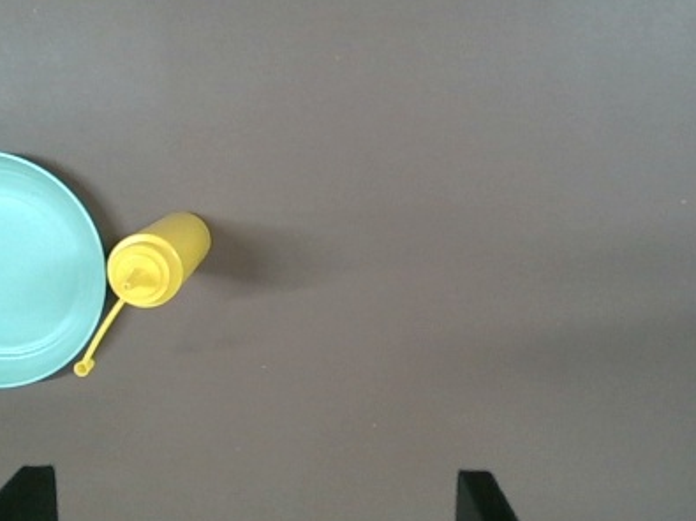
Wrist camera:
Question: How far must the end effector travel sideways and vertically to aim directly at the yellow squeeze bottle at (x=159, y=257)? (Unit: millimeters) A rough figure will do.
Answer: 79 millimeters to the left, 16 millimeters up

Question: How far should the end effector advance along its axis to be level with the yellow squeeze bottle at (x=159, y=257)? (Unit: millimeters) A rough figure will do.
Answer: 267 millimeters

